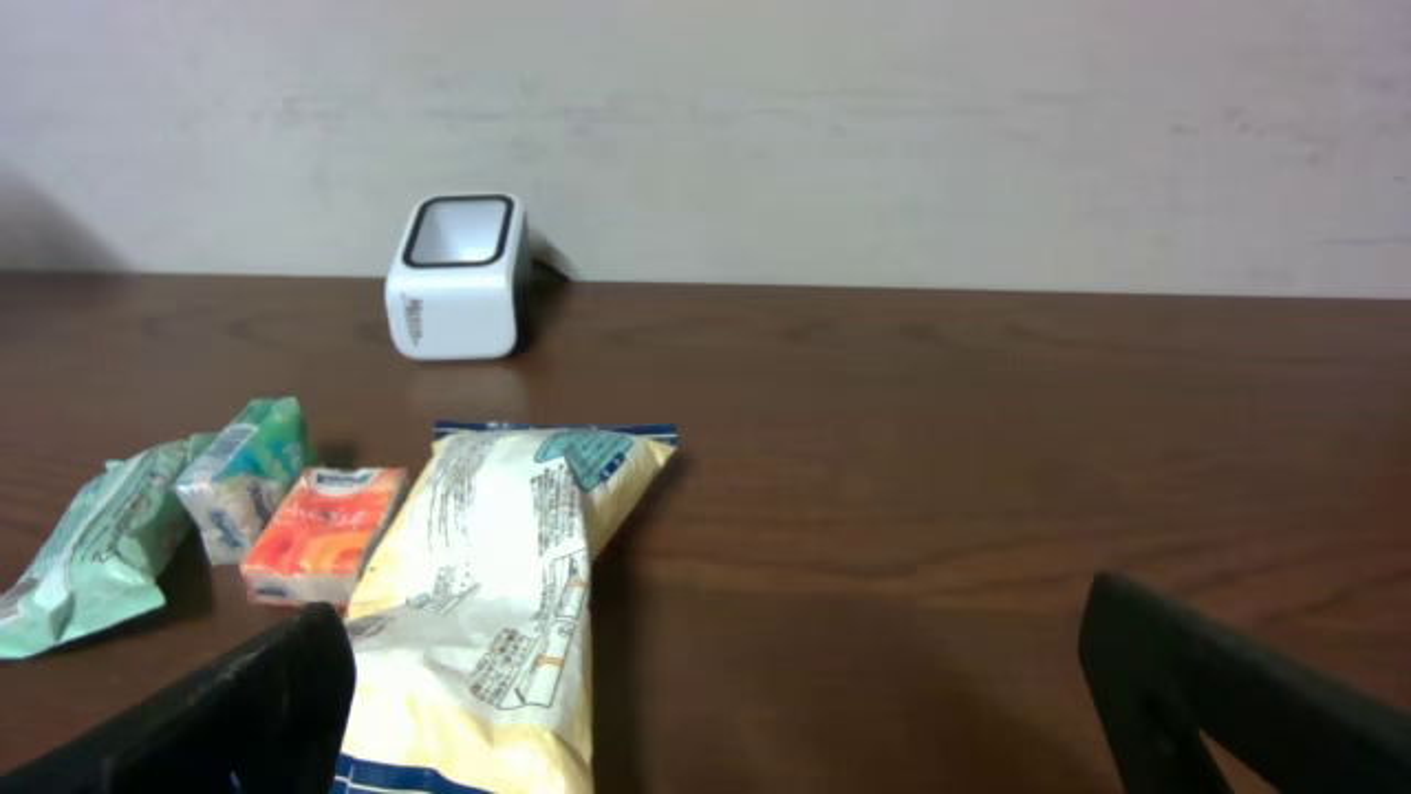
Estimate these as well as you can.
### What's your best estimate of how long the teal packet located at (237, 477) is? Measure in centimetres. Answer in a sentence.
Measured end to end, the teal packet located at (237, 477) is approximately 7.2 cm.

### how wide would u say the teal packet located at (237, 477) is
Measure in centimetres. Answer in a sentence.
A gripper closing on the teal packet located at (237, 477) needs an opening of about 4.2 cm.

### Which is closer to the camera if you compare the orange packet located at (300, 563) and the chip bag located at (468, 609)? Answer in a sentence.
Of the two, the orange packet located at (300, 563) and the chip bag located at (468, 609), the one nearest the camera is the chip bag.

### How far is the green packet located at (84, 587) from where the picture was taken? Measure in centimetres. Answer in a sentence.
The range from the camera to the green packet located at (84, 587) is 29.1 cm.

